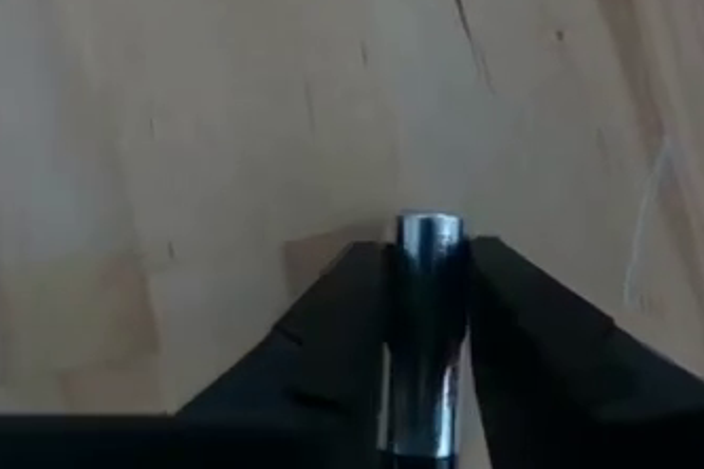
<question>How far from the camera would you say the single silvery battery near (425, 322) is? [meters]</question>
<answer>approximately 0.099 m</answer>
